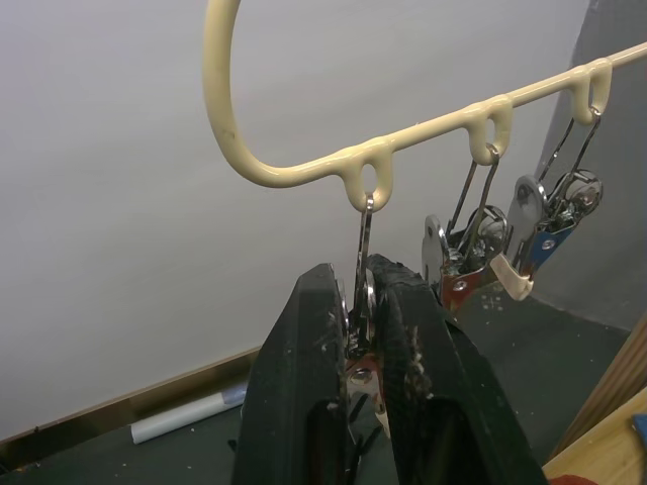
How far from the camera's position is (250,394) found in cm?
6.2

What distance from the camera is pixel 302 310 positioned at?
0.075m

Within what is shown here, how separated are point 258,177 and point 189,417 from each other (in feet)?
3.161

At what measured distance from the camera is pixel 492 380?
0.062m

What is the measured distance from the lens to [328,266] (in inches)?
3.56

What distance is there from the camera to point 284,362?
6.4cm

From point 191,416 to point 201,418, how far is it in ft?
0.080

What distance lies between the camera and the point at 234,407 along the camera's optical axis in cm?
92.9

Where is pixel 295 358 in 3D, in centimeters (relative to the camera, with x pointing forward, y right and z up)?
(6.4, -0.4, -1.9)

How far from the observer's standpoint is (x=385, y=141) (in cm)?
10.2

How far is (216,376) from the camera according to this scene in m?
0.959

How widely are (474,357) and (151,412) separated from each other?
1040mm

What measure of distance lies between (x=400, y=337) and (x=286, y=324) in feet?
0.068

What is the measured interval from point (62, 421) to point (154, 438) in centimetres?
19.1

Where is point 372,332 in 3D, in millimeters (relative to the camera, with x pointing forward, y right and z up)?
(91, 11, -21)

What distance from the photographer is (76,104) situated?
55.9 centimetres

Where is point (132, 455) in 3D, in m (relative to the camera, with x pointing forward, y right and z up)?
(0.864, -0.418, -0.476)

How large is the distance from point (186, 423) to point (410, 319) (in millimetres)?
987
